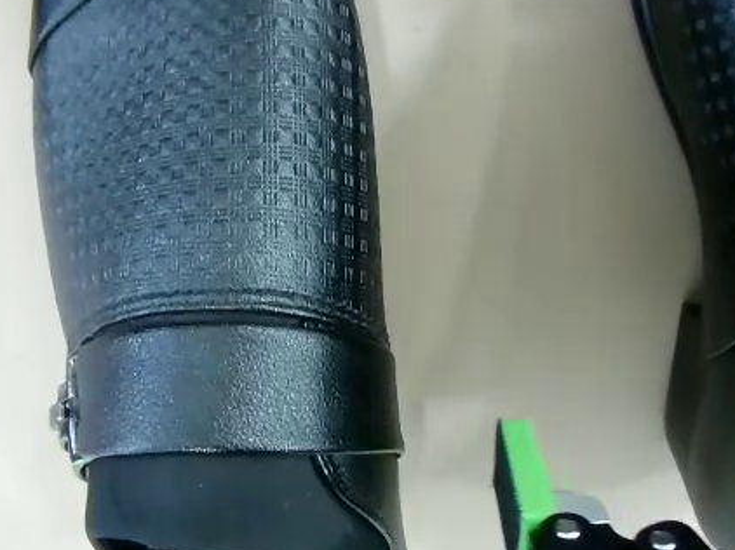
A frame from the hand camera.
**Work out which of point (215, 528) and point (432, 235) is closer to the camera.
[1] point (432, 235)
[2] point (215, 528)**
2

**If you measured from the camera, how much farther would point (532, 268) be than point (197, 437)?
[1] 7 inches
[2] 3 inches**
2

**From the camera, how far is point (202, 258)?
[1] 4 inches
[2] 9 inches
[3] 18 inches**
1

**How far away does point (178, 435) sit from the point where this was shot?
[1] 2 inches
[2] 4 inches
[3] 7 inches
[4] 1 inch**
2

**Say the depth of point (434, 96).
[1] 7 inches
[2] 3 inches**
1

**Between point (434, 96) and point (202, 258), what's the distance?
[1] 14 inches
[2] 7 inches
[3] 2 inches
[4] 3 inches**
4

